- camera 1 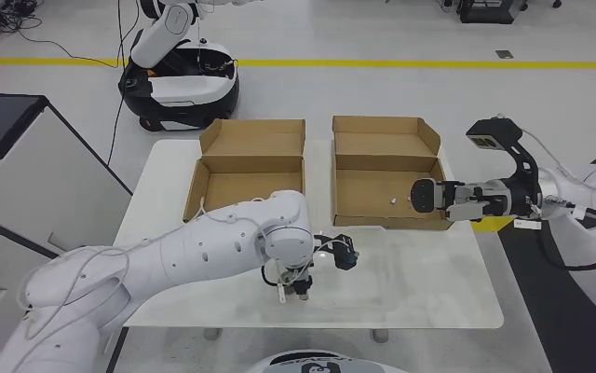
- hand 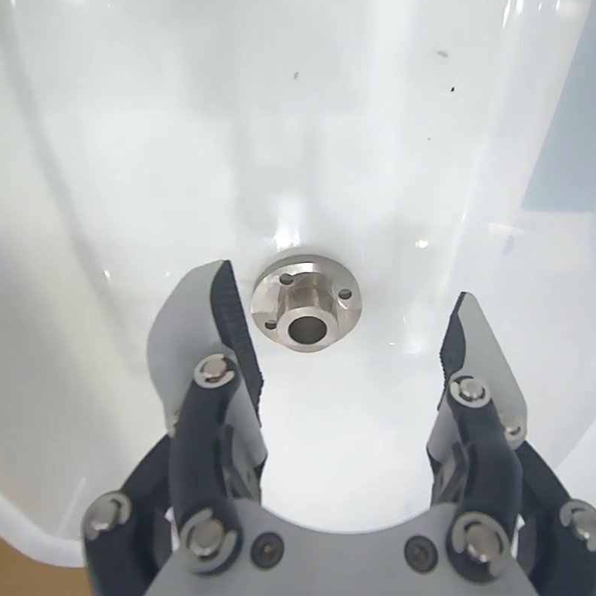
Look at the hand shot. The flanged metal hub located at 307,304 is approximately 2.1 in in width.
